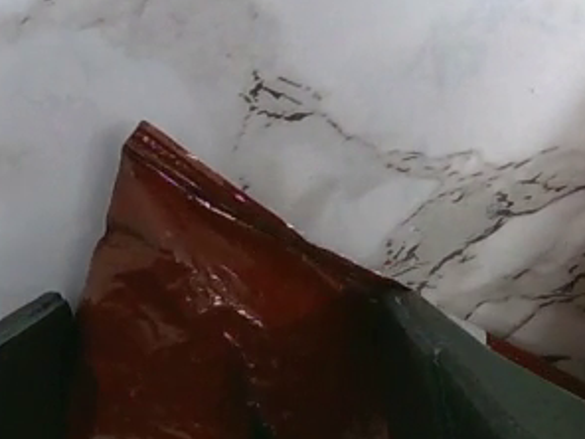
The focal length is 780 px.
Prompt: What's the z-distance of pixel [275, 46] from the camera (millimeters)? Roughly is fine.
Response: 140

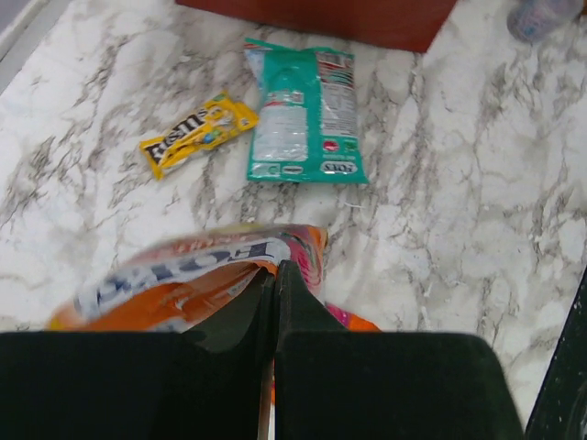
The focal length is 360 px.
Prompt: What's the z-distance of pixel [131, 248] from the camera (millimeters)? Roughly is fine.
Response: 386

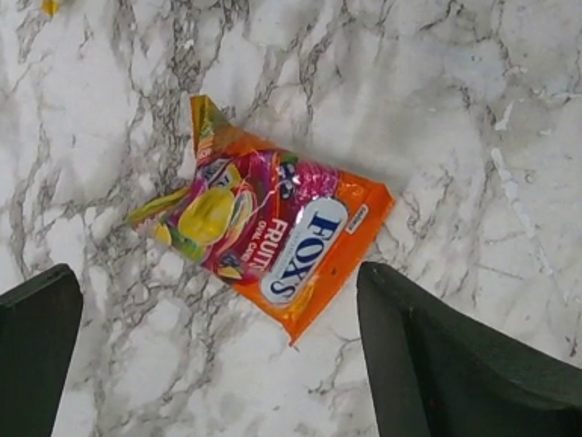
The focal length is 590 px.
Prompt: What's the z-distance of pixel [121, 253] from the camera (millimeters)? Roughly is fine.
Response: 480

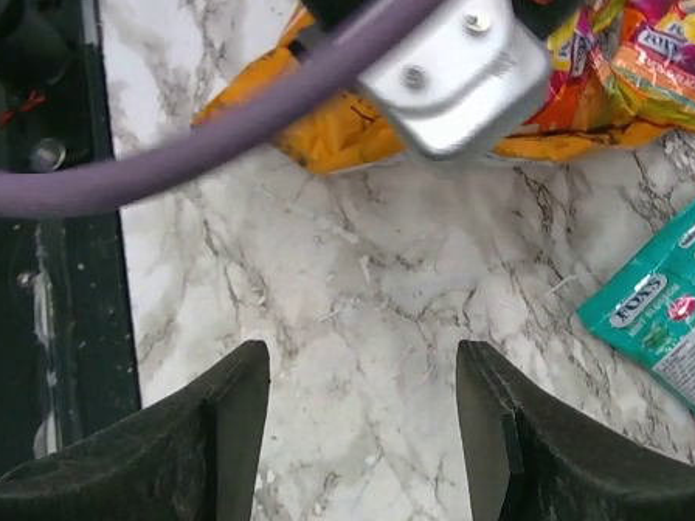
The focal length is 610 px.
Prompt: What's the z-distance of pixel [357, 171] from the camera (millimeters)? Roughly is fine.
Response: 448

